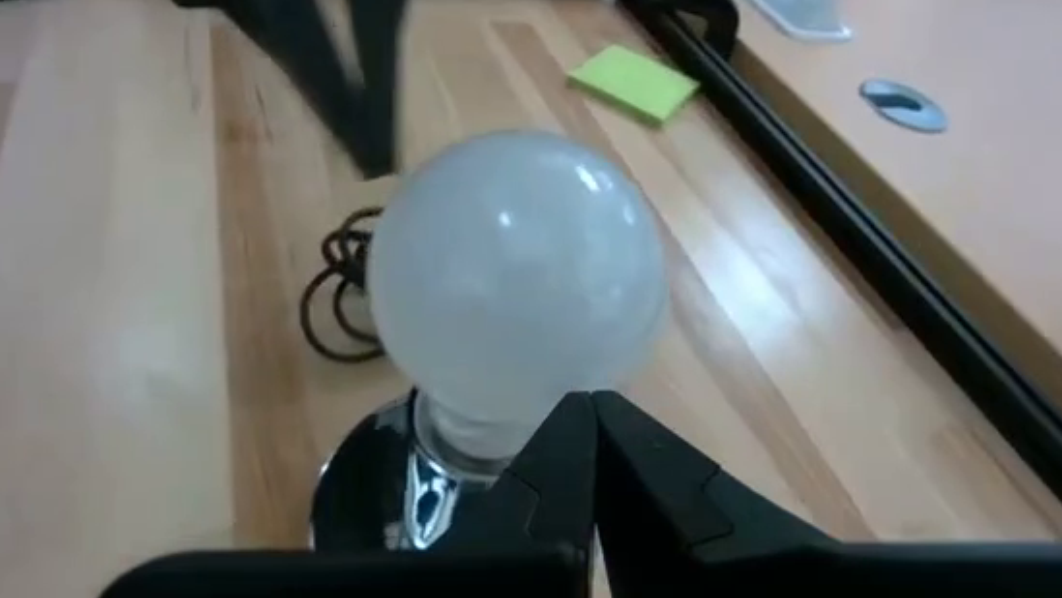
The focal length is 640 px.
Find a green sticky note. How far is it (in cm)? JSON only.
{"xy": [619, 74], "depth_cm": 45.3}
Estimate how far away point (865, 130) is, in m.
0.470
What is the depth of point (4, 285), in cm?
24.6
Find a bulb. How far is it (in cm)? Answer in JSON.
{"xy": [517, 271], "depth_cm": 12.6}
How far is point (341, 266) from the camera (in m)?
0.286
